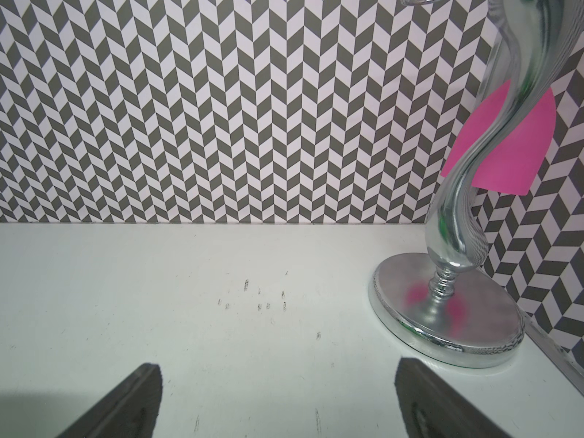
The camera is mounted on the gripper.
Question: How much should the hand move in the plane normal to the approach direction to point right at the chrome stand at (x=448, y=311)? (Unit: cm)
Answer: Right by 19.8 centimetres, then down by 10.5 centimetres

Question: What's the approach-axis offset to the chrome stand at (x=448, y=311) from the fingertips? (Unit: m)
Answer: 0.139 metres

